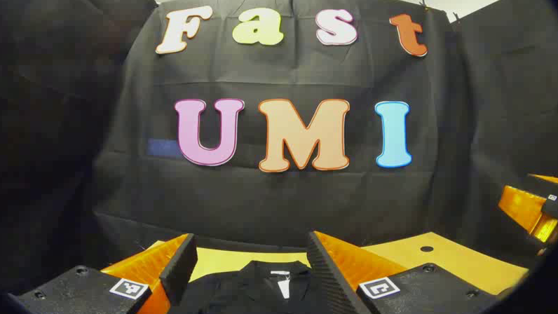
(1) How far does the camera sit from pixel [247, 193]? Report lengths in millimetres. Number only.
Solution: 807
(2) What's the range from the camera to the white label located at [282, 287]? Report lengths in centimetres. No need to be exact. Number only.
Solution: 46
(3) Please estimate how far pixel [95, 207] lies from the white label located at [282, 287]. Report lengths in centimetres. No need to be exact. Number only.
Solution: 87
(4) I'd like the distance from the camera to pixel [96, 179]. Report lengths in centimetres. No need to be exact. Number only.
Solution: 73
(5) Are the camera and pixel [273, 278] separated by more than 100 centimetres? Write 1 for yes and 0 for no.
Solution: 0
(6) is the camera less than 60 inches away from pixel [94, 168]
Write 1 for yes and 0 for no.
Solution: 1
